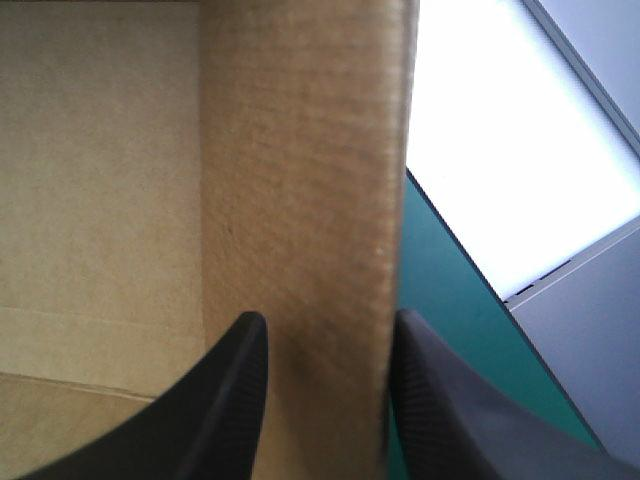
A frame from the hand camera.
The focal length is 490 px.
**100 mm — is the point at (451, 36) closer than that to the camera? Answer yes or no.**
no

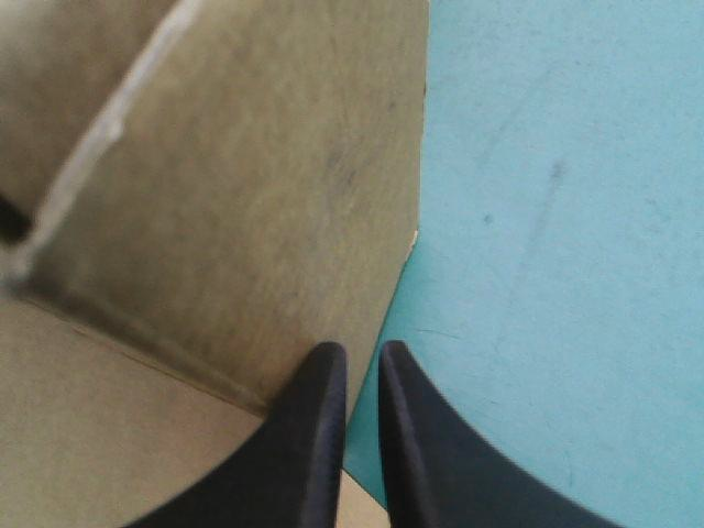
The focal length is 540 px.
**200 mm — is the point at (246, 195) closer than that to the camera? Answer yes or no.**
yes

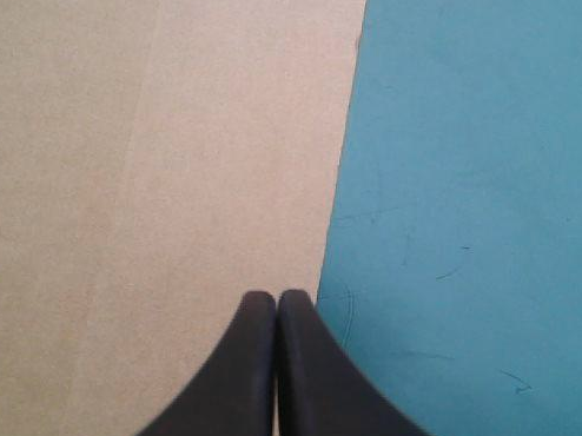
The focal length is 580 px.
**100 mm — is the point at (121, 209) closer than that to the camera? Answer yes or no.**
no

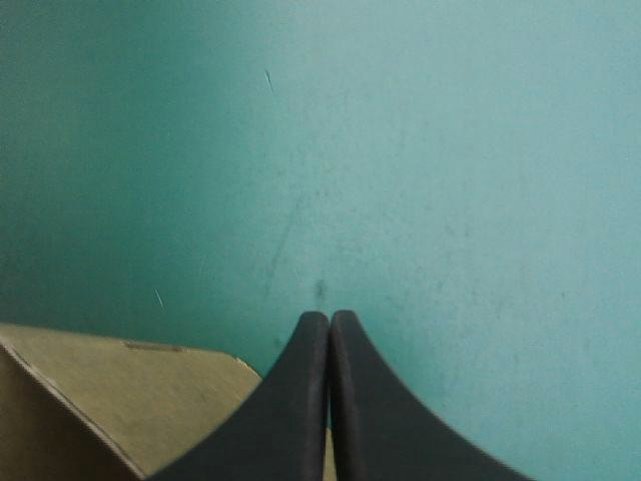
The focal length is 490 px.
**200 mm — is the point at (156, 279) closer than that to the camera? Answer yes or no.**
no

